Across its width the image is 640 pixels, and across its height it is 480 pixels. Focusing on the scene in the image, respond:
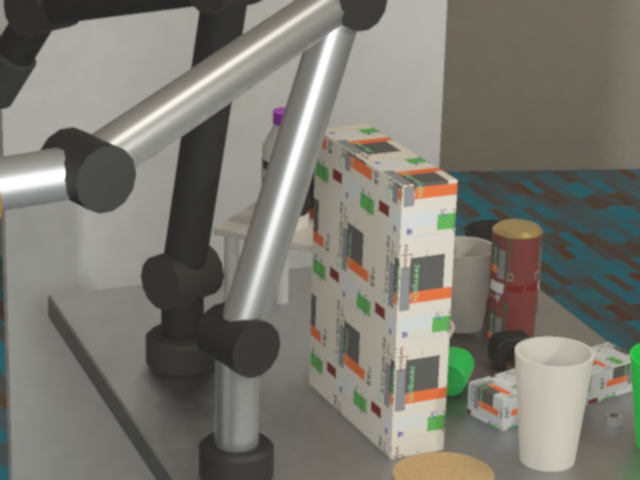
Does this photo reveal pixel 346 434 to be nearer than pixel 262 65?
No

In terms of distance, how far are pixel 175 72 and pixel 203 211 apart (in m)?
0.454

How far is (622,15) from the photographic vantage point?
15.959ft

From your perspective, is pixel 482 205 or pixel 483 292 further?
pixel 482 205

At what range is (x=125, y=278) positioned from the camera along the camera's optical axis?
252.7cm

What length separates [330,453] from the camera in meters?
1.941

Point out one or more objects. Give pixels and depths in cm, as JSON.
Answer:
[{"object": "plug", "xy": [505, 348], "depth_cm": 213.1}, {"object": "can", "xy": [514, 277], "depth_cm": 215.8}]

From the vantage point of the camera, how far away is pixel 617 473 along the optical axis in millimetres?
1917

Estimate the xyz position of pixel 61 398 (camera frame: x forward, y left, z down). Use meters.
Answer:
(2.549, 0.324, 0.199)

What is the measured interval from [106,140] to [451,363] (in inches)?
24.51

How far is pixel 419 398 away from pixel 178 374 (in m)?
0.296

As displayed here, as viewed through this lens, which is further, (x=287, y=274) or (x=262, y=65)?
(x=287, y=274)

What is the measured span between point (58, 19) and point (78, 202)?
0.649 meters

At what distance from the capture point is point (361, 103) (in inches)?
100.93

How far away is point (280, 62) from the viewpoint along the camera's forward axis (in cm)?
171.0

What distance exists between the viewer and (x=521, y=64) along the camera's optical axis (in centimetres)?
487.4

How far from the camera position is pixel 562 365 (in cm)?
194.0

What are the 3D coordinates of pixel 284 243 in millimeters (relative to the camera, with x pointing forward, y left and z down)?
(1817, 32, 3)
